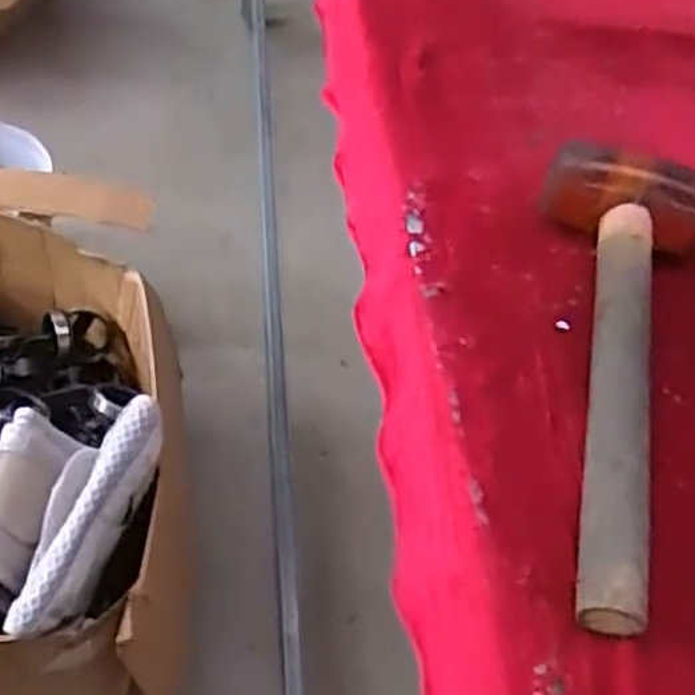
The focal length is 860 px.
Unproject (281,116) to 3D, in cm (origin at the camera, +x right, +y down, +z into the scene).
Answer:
(-17.1, -57.8, 212.6)

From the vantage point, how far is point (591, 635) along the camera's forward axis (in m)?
0.413

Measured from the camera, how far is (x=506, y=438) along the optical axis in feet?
1.553

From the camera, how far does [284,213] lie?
6.568ft

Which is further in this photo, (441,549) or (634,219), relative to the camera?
(634,219)

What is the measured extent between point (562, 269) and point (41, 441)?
1.558 ft

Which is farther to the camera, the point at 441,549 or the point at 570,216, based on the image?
the point at 570,216

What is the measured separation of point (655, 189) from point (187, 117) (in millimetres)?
1439

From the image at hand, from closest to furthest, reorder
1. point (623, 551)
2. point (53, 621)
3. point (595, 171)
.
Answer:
point (623, 551), point (595, 171), point (53, 621)

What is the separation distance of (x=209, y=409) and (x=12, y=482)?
724 mm

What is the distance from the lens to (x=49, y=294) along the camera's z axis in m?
1.054

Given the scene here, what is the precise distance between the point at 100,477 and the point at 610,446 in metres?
0.432

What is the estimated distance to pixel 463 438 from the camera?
18.45 inches

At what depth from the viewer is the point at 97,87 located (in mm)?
1905

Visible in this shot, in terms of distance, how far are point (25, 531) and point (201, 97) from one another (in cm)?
134.3

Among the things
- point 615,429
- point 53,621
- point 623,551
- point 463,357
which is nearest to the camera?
point 623,551

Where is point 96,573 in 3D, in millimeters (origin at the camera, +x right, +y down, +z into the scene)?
(-216, 192, 725)

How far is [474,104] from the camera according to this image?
0.699 m

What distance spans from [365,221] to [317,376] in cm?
84.0

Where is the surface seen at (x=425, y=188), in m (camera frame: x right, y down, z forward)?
(0.050, -0.110, 0.605)

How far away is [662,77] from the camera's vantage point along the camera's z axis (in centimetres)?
73.9

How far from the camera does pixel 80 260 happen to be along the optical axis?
101.3cm

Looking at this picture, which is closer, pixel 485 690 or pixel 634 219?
pixel 485 690
